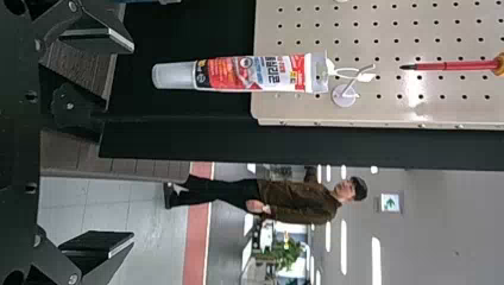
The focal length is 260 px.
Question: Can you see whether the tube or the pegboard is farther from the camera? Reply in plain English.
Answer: In terms of distance to the camera, between the tube and the pegboard the larger belongs to the pegboard.

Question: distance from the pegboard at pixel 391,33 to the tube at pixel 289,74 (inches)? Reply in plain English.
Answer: The distance separating the pegboard at pixel 391,33 and the tube at pixel 289,74 is roughly 8.3 inches.

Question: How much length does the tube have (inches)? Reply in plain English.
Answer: In real life, the tube is about 7.8 inches long.

